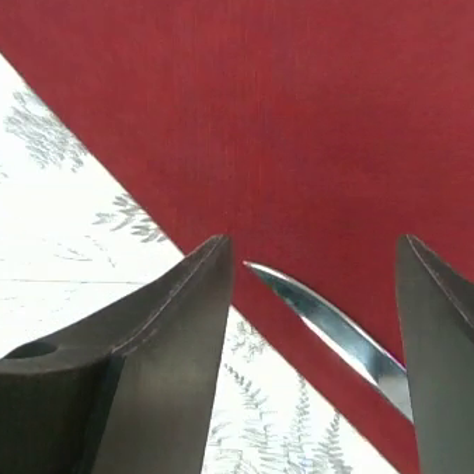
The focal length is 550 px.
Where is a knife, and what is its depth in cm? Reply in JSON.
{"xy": [337, 330], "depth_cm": 28.1}
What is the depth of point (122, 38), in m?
0.292
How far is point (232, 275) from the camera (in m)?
0.152
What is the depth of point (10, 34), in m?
0.300
